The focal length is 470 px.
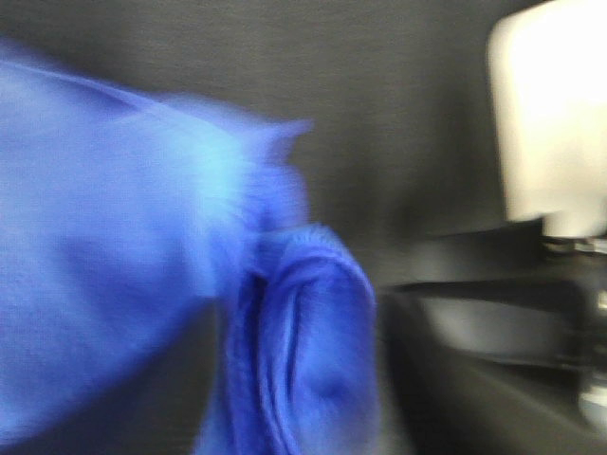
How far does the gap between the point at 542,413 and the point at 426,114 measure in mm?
263

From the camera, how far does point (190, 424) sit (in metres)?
0.11

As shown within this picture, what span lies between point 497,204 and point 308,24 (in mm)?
221

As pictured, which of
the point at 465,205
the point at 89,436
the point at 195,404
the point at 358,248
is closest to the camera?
the point at 89,436

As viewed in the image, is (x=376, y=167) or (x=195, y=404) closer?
(x=195, y=404)

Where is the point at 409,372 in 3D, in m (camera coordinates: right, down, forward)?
(0.026, 0.039, 0.112)

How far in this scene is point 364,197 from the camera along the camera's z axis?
0.28m

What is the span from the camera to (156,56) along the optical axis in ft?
0.63

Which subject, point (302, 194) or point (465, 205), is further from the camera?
point (465, 205)

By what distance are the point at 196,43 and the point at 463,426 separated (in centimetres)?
18.0

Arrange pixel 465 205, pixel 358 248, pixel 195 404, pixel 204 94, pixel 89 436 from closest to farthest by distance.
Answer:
pixel 89 436 < pixel 195 404 < pixel 204 94 < pixel 358 248 < pixel 465 205

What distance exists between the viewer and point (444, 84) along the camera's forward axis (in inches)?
12.68

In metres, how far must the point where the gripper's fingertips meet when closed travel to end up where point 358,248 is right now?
0.16

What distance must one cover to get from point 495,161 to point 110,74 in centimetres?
29.5

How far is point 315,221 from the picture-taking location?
0.821 feet

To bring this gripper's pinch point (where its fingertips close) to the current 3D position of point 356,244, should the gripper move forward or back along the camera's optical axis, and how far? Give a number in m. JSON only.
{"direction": "forward", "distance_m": 0.151}

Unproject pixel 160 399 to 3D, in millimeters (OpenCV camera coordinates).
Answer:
(-26, 35, 86)

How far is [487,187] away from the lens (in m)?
0.36

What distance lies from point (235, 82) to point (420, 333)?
0.501 feet

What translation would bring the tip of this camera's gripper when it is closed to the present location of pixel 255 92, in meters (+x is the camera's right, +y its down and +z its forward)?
(-0.022, -0.087, 0.104)

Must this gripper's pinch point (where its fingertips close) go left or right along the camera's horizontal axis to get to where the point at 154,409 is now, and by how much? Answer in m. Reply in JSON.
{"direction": "left", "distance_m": 0.026}

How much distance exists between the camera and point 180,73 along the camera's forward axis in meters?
0.20

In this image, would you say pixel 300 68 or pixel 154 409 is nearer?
pixel 154 409

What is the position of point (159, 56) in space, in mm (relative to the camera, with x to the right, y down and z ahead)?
(-58, -62, 194)

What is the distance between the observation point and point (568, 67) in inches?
13.38

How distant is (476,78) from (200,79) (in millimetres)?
228

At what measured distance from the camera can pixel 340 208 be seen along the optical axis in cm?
26.3
